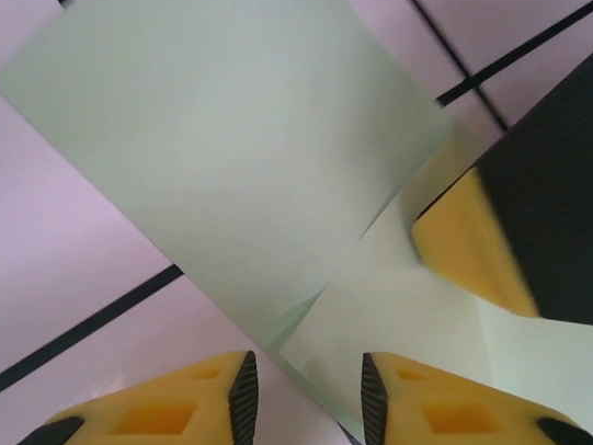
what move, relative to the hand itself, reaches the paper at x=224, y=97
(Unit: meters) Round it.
left 0.03 m / up 0.05 m / forward 0.06 m
